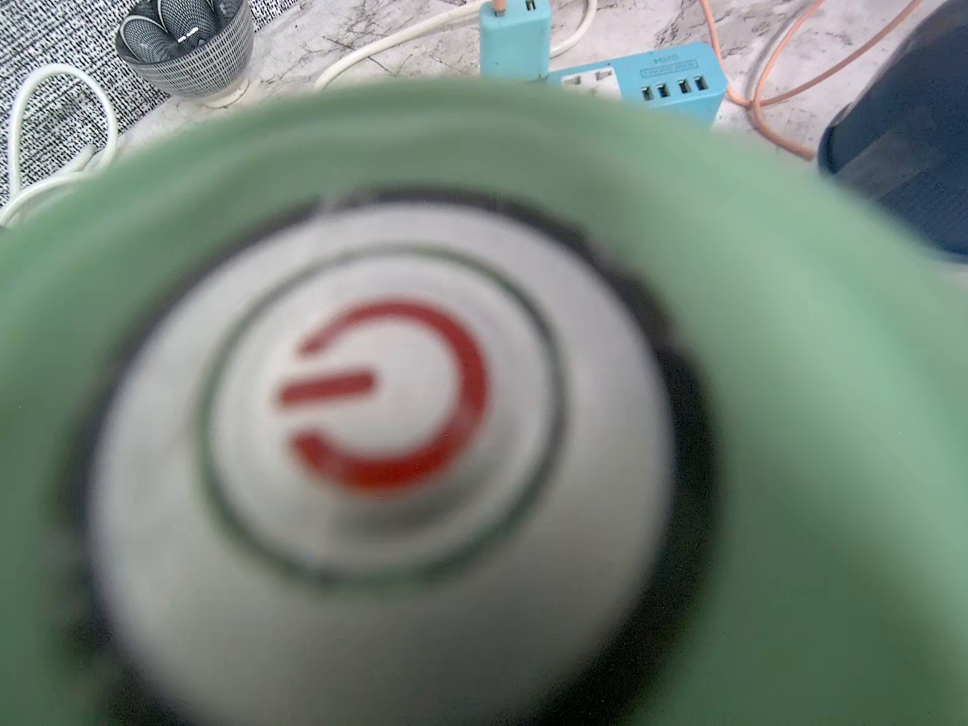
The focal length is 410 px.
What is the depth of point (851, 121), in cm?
14.4
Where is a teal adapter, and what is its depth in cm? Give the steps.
Location: (513, 34)
Edge pixels: (480, 40), (550, 40)
Size in the image = 550 − 480 = 70 px
Physical size ≈ 4.0 cm
Distance from the camera = focal length × physical size ÷ size in the image = 410 × 4.0 ÷ 70 = 23.4 cm
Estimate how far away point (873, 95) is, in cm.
13.7
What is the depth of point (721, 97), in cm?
23.5
